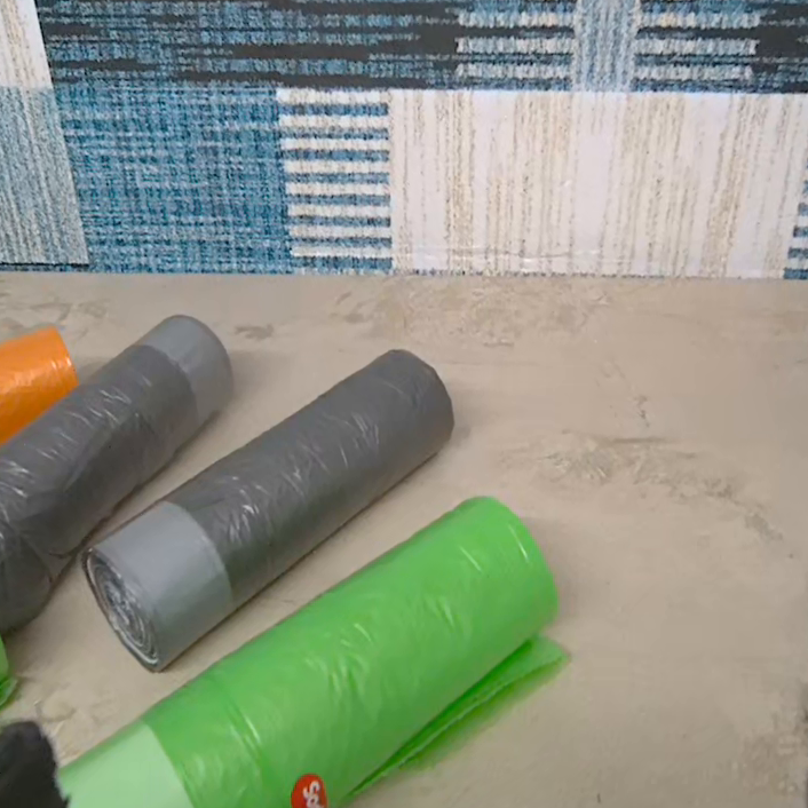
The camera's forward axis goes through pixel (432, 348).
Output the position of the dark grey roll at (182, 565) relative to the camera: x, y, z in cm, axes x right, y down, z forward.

-7.9, 6.6, 24.6

